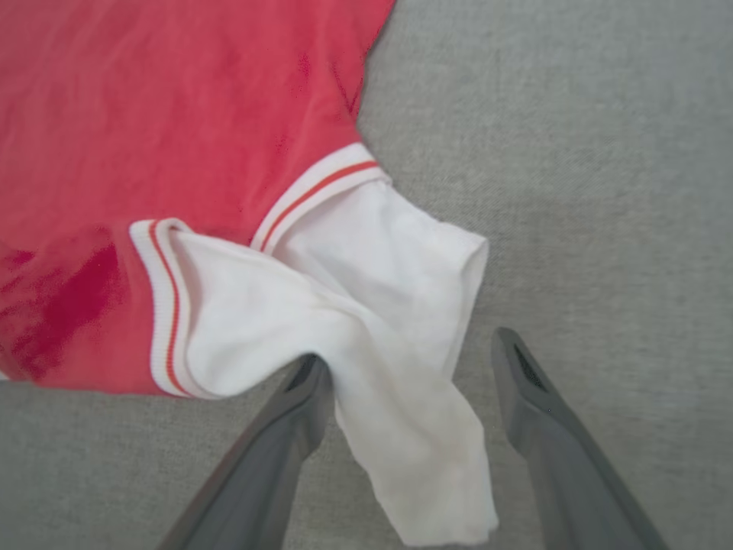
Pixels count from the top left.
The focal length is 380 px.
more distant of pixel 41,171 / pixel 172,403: pixel 41,171
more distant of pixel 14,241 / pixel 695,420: pixel 14,241
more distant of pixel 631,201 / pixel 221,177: pixel 221,177
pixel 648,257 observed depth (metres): 0.11
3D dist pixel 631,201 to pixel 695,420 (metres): 0.07
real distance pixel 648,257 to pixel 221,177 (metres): 0.16
